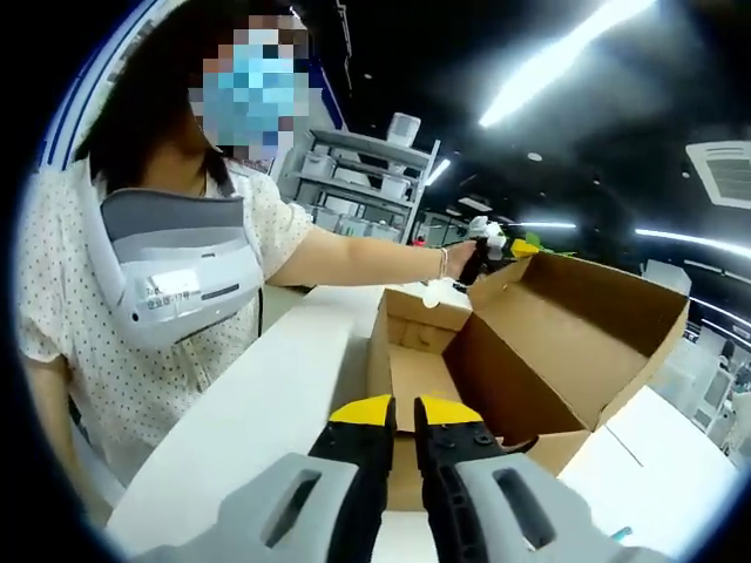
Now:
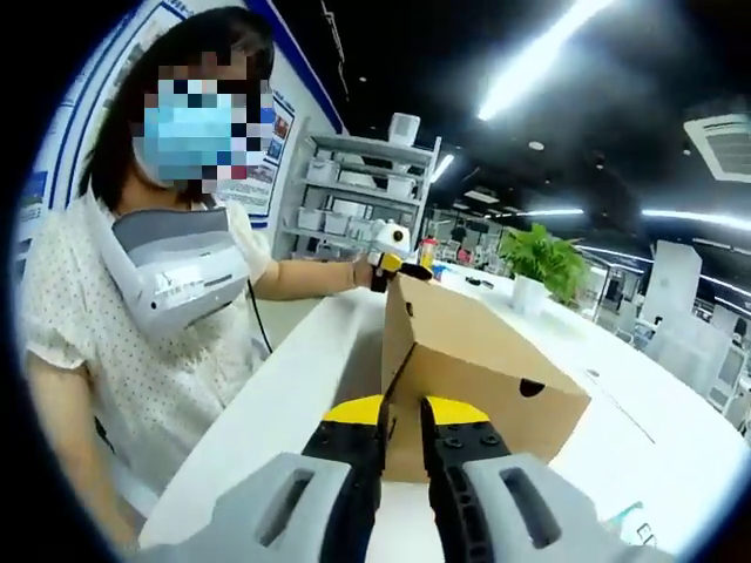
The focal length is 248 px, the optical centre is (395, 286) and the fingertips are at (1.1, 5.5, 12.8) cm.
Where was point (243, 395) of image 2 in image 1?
[217, 388]
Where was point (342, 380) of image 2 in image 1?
[336, 387]
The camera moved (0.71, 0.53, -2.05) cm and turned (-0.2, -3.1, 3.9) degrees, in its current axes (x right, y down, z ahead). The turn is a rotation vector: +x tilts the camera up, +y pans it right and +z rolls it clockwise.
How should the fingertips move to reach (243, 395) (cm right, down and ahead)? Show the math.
Same point in image 1: (217, 388)
Lens distortion: too large to triangulate
Depth by eye ≈ 19.2 cm
Right of the camera ≈ -14.9 cm
Down from the camera ≈ 10.8 cm
From the fingertips = (right, down, depth) - fingertips = (-14.9, 10.8, 19.2) - (1.1, 5.5, 12.8) = (-16.0, 5.3, 6.4) cm
Between the fingers? no
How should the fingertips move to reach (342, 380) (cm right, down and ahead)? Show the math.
Same point in image 1: (336, 387)
Lens distortion: too large to triangulate
Depth by eye ≈ 27.1 cm
Right of the camera ≈ -6.2 cm
Down from the camera ≈ 11.1 cm
From the fingertips = (right, down, depth) - fingertips = (-6.2, 11.1, 27.1) - (1.1, 5.5, 12.8) = (-7.3, 5.6, 14.3) cm
Between the fingers? no
